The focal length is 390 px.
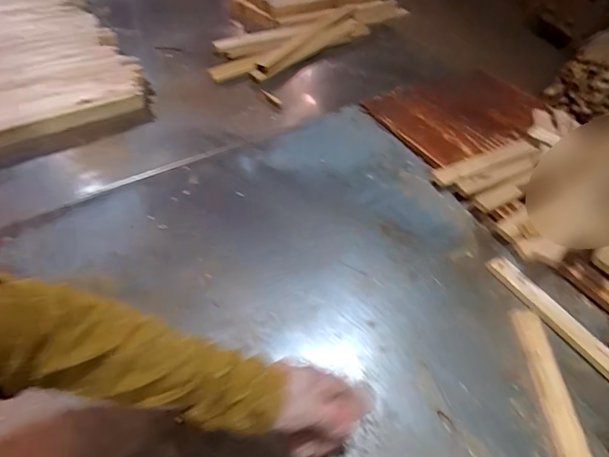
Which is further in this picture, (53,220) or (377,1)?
(377,1)

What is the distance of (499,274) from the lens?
0.71 meters

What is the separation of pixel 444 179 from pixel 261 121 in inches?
17.92

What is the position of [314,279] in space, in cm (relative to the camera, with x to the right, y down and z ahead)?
(1.8, 9.0, 68.4)

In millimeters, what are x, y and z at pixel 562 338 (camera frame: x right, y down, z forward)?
(425, 180, 640)

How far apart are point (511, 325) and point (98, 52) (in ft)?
3.83

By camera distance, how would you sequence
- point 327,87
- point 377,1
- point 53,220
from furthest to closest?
1. point 377,1
2. point 327,87
3. point 53,220

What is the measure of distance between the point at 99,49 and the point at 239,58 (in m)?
0.38

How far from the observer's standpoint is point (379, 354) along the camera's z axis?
61.9 centimetres

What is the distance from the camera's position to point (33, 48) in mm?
1034

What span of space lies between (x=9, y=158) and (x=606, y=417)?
1.18 m

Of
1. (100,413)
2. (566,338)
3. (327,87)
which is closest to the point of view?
(100,413)

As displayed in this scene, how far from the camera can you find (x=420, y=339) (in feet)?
2.10

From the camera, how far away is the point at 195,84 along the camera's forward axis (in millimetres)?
1017

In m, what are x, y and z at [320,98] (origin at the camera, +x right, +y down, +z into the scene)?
(0.049, -0.386, 1.155)

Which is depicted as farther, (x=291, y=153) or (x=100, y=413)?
(x=291, y=153)

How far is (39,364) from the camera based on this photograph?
31.7 cm

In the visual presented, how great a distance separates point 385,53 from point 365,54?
0.219ft

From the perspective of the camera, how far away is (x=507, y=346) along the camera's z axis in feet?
2.08

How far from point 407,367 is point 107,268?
0.53 metres

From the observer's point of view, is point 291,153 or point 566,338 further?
point 291,153

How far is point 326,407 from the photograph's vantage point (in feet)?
1.29

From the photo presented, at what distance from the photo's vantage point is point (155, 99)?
976 millimetres
